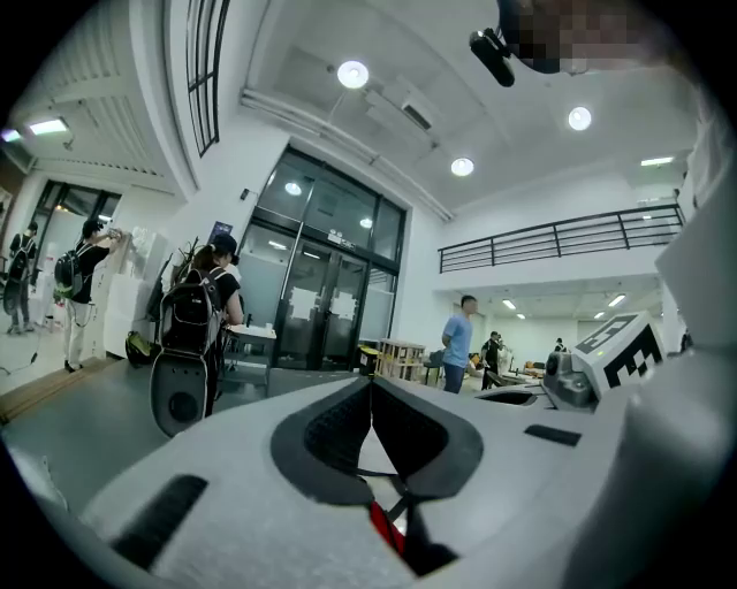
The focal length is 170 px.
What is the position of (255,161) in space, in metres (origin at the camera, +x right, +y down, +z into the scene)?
(-2.002, -2.346, 2.319)

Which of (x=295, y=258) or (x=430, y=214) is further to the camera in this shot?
(x=430, y=214)

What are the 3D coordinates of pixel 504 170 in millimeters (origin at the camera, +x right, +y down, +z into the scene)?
(3261, -2936, 2989)

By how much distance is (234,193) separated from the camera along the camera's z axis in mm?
2170

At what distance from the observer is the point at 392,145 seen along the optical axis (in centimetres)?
320.5

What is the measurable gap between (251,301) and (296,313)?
800 mm

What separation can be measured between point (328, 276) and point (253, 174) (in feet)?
7.692

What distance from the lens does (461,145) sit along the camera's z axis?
2858 mm

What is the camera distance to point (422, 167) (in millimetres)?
3627

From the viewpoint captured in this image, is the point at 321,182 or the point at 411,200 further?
the point at 411,200

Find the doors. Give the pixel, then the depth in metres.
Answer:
[310,310], 3.149 metres

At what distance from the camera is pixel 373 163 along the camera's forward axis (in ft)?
11.659

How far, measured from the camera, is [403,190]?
422.2 cm

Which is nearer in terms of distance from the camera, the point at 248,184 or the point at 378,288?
the point at 248,184

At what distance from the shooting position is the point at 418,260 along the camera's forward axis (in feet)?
14.367

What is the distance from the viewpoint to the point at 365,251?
3.832m

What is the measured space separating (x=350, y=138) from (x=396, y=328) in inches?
168.71

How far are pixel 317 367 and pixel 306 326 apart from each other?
856 millimetres
